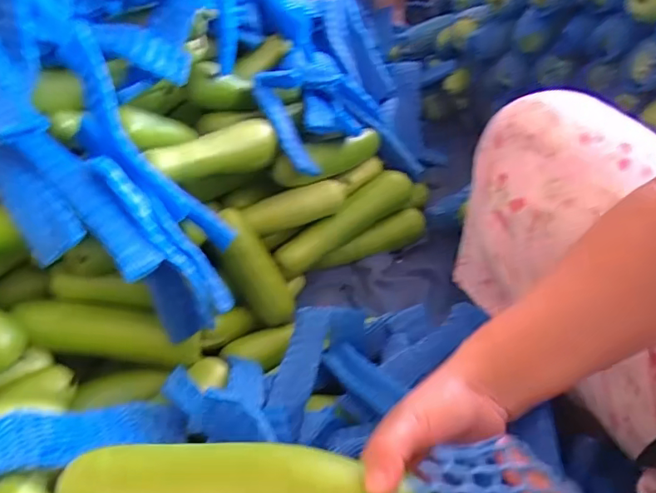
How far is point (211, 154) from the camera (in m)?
0.70
